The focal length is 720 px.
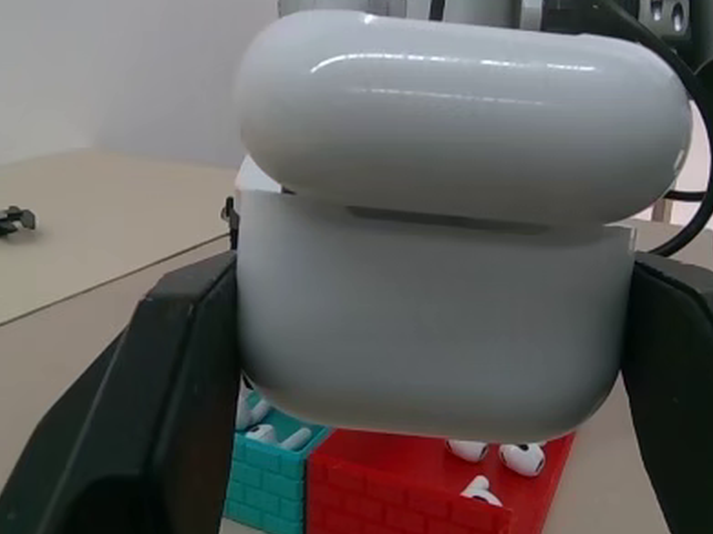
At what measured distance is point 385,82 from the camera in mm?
76

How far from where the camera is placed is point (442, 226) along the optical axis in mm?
88

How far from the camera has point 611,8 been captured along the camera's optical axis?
296mm

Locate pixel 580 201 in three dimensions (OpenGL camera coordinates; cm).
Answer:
(2.5, 0.7, -7.9)

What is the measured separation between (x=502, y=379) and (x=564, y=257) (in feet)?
0.055

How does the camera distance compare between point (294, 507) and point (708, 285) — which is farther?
point (294, 507)

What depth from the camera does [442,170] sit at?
0.257 feet

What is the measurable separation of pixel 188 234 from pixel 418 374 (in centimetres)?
52.7

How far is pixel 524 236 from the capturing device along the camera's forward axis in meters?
0.087

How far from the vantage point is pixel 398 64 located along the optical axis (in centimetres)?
7.6

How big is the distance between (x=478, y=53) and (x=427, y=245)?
24mm

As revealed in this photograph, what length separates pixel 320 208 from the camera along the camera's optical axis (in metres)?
0.088

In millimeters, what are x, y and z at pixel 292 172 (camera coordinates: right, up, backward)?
(-7, 11, -81)

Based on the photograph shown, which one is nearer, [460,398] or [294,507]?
[460,398]

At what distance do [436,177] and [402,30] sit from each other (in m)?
0.017

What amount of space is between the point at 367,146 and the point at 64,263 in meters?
0.481

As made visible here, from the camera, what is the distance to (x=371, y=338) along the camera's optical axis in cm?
9.0

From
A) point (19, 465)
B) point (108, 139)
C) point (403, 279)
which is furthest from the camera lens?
point (108, 139)

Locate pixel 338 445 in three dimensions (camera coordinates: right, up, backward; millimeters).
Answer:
(-7, -65, -264)

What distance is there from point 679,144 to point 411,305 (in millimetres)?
36

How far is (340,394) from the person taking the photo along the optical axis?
0.092 metres

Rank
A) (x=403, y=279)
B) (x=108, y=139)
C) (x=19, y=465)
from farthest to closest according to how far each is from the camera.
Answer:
1. (x=108, y=139)
2. (x=403, y=279)
3. (x=19, y=465)

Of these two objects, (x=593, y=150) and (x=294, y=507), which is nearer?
(x=593, y=150)
